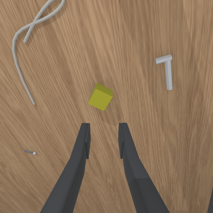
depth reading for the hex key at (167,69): 21.4 cm
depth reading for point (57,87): 23.9 cm
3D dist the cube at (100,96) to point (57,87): 7.9 cm
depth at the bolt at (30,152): 31.1 cm
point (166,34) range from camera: 19.8 cm
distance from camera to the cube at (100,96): 21.5 cm
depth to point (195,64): 21.8 cm
